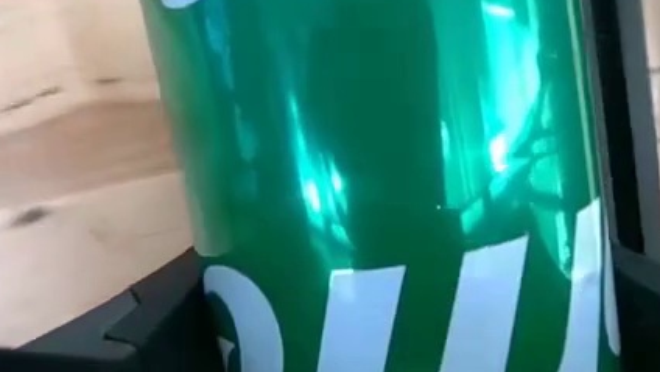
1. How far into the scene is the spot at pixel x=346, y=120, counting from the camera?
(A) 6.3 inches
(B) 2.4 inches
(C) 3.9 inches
B
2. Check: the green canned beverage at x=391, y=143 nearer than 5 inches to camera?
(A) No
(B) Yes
B
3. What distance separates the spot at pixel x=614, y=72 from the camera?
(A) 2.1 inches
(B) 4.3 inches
B
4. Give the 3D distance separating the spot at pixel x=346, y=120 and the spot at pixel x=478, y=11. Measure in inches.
0.8 inches
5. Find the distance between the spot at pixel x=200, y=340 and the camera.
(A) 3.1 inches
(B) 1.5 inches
A
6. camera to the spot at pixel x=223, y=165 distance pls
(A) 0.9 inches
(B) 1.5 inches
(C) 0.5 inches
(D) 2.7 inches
D
